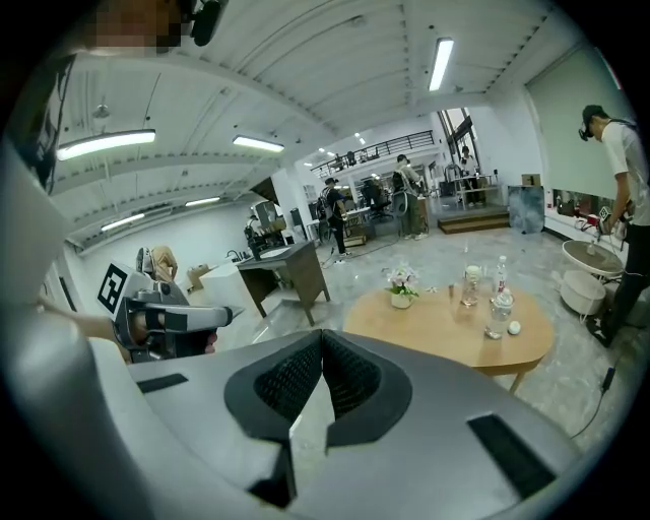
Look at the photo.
Query: Compare the depth of the spot at (245, 149) and the spot at (196, 259). Which is farther?
Result: The spot at (196, 259)
Query: State how much farther from the camera the spot at (218, 209) is than the spot at (382, 206). I need it in feet.
Result: Approximately 2.6ft
Query: What's the camera's distance to the spot at (207, 197), in feet?
Result: Approximately 12.3ft
Query: The spot at (183, 261) — depth, in feet?
Result: Approximately 12.9ft
